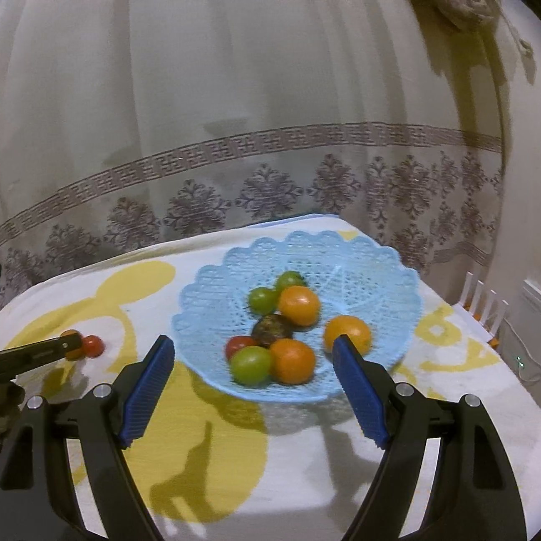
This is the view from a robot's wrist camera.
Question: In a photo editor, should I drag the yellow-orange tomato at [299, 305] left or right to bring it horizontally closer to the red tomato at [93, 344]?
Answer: left

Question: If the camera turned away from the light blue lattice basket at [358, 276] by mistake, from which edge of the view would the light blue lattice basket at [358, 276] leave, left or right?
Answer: right

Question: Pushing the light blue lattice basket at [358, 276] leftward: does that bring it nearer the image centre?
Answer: yes

